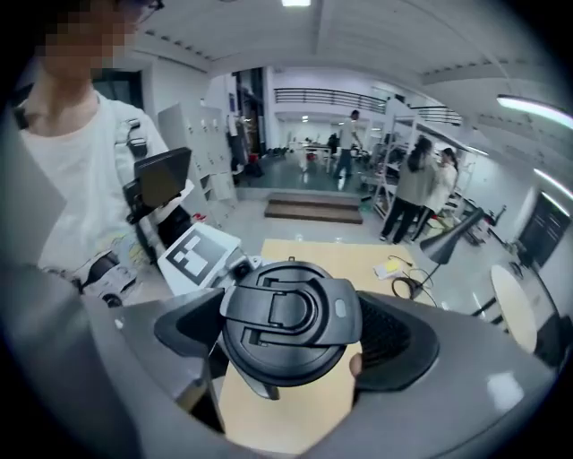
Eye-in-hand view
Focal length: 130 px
Input: How far off is pixel x=413, y=255 from pixel x=235, y=162 in m?
Output: That's roughly 3.98 m.
Input: How far off is pixel x=241, y=201 from pixel x=192, y=284 in m?
Output: That's roughly 2.95 m.
Input: How far off is pixel x=204, y=244 from pixel x=362, y=178 in m?
Output: That's roughly 3.67 m.
Input: What is the distance between the camera and pixel x=192, y=284 in m?
Output: Somewhere near 0.11 m.
Input: Which is more close to camera, pixel x=204, y=244 or pixel x=362, y=178?
Output: Pixel x=204, y=244 is the nearer one.
Input: From this vantage point, how far off is pixel x=241, y=201 in m?
Output: I'd estimate 2.82 m.
Input: closer one? pixel x=413, y=255 / pixel x=400, y=292
Output: Pixel x=400, y=292 is in front.
Input: distance from camera to pixel x=235, y=162 in m?
Output: Close to 2.93 m.
